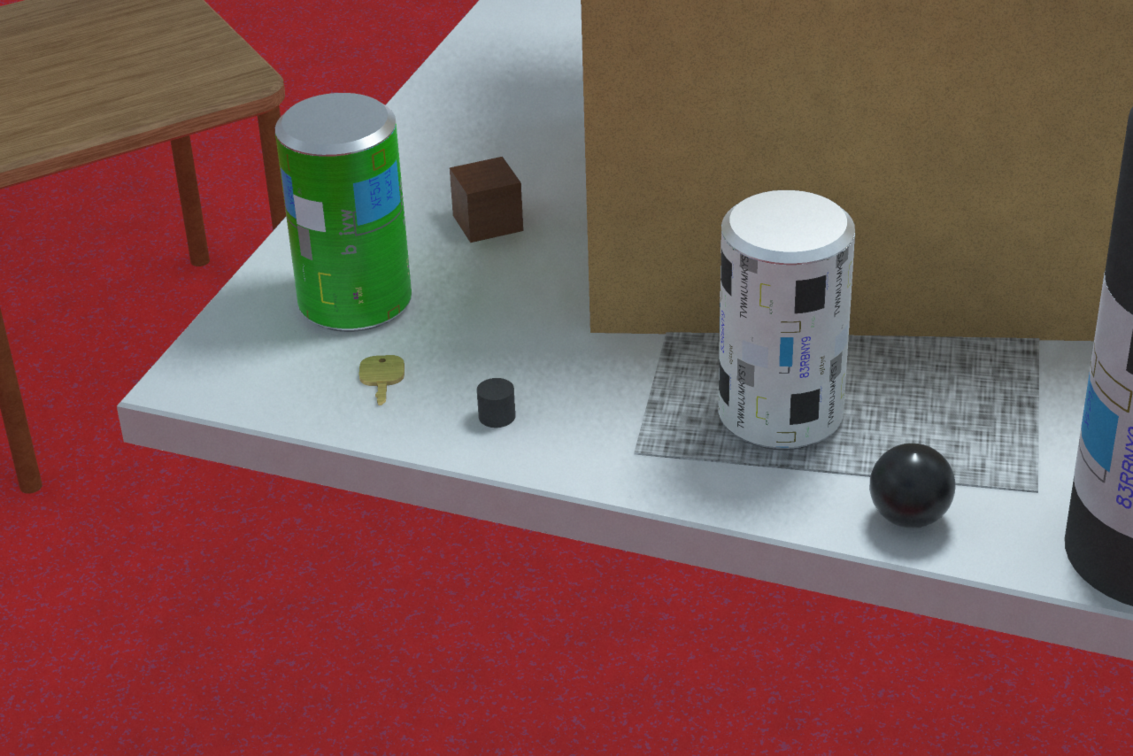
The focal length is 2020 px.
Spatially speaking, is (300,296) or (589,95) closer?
(589,95)

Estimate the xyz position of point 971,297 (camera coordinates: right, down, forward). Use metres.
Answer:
(0.223, -0.044, 1.108)

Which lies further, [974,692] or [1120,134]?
[974,692]

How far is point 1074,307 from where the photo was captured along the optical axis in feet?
3.631

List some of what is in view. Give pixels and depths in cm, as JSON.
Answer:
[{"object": "cap", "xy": [496, 402], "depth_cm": 106.1}, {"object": "key", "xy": [381, 374], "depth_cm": 110.9}]

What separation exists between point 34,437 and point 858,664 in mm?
1119

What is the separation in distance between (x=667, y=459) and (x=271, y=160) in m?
1.524

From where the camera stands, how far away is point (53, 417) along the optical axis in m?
2.672

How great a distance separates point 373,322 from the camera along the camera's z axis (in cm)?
114.3

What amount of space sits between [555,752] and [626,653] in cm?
16.8

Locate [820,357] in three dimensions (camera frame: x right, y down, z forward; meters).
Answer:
(0.127, -0.010, 1.011)

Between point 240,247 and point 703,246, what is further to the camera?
point 240,247

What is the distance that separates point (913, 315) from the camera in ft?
3.666

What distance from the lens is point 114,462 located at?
259.0cm

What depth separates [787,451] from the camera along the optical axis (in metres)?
1.045

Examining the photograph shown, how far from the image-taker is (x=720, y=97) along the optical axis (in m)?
1.046

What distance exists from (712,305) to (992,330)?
15.6 centimetres

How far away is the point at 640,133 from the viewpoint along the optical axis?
1.062 meters
